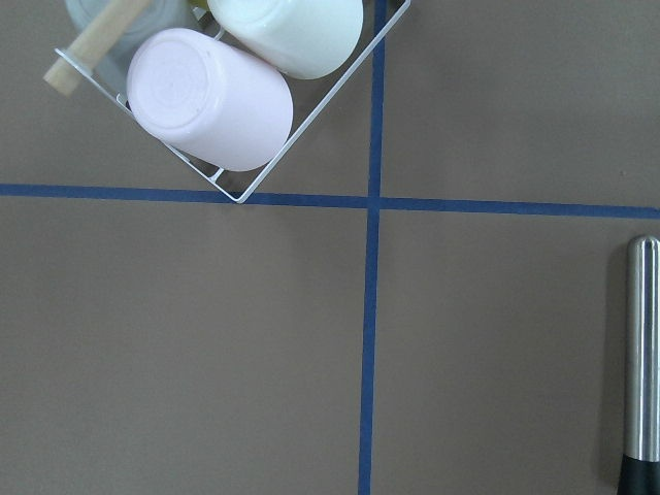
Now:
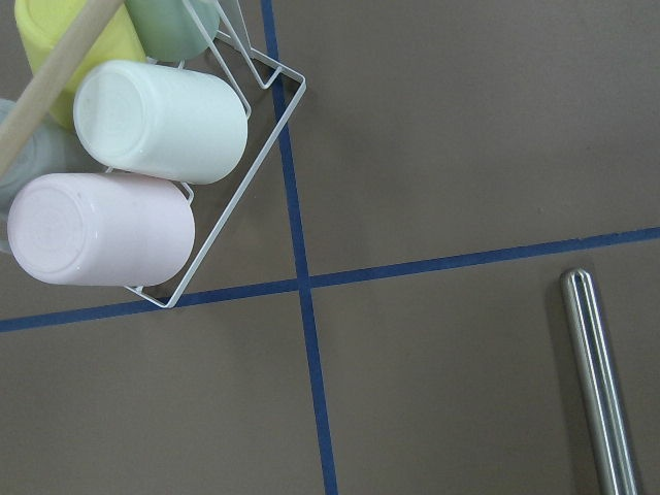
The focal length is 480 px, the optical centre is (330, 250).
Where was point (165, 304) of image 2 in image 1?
[236, 198]
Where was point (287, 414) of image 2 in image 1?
[336, 324]
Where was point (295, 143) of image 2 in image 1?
[389, 60]
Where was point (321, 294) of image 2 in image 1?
[388, 216]
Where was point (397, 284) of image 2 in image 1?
[466, 219]
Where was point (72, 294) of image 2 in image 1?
[146, 172]
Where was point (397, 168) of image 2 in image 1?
[488, 104]
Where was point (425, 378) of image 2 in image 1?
[476, 315]
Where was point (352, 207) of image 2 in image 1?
[435, 136]
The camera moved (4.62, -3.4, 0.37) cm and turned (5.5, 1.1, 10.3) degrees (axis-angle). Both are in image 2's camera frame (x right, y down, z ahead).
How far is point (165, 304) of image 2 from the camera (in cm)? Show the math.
Match in image 1: (236, 198)
Lens distortion: small
Corrected for the turn = (236, 198) rotated by (-5.5, -1.1, -10.3) degrees = (223, 262)
Shift in x = 223 - 165 = 58 px
Pixels from centre = 223 - 330 = -107 px
Depth = (focal length * move right - pixels from centre * move ahead) / shift = (480 * 4.62 - (-107) * 0.37) / 58 = (2217.6 - (-39.59)) / 58 = 2257.19 / 58 = 38.9 cm
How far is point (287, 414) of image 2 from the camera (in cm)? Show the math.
Match in image 1: (336, 324)
Lens distortion: small
Corrected for the turn = (336, 324) rotated by (-5.5, -1.1, -10.3) degrees = (344, 370)
Shift in x = 344 - 287 = 57 px
Pixels from centre = 344 - 330 = 14 px
Depth = (focal length * move right - pixels from centre * move ahead) / shift = (480 * 4.62 - 14 * 0.37) / 57 = (2217.6 - 5.18) / 57 = 2212.42 / 57 = 38.8 cm
